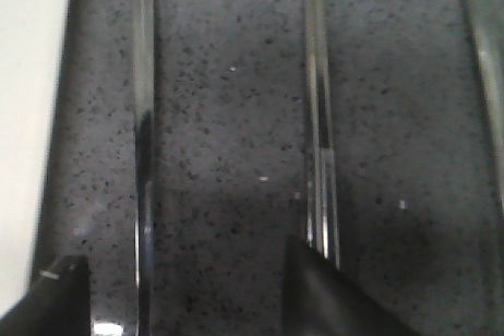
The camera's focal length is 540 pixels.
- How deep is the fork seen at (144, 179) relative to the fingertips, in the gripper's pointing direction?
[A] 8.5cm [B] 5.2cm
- A
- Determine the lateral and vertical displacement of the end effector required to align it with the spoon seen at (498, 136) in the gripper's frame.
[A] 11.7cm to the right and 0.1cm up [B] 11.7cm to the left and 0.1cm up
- A
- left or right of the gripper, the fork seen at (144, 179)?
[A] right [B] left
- B
